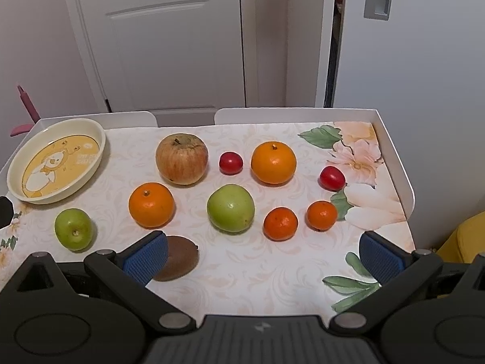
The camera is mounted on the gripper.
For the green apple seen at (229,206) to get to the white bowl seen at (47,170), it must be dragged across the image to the left.
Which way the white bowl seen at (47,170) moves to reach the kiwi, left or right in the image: right.
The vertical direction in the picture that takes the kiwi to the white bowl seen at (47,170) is up.
